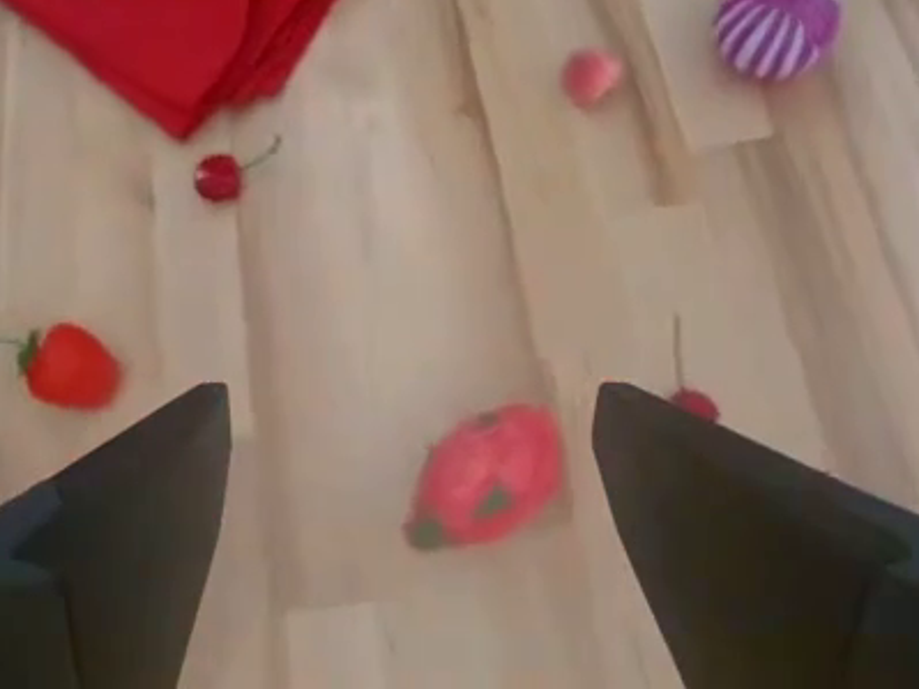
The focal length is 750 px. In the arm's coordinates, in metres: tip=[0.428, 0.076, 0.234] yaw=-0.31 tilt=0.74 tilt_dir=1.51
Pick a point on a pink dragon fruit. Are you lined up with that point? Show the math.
Pink dragon fruit: pixel (489, 475)
Going straight down, the gripper lands at: (489, 497)
Error right in the image ≈ 0.001 m
Error up in the image ≈ 0.008 m
Image right, in the arm's axes = (cos(yaw), sin(yaw)) = (cos(-0.31), sin(-0.31)) = (0.952, -0.305)
Image up, in the arm's axes = (-sin(yaw), cos(yaw)) = (0.305, 0.952)
Move = error right · image right + error up · image up = 0.001 · (0.952, -0.305) + 0.008 · (0.305, 0.952) = (0.003, 0.007) m
Target = tip + move = (0.428, 0.076) + (0.003, 0.007) = (0.431, 0.083) m
Distance to move = √(0.003² + 0.007²) = 0.008 m
Lined up (within 0.02 m)? 0.008 < 0.02, so yes
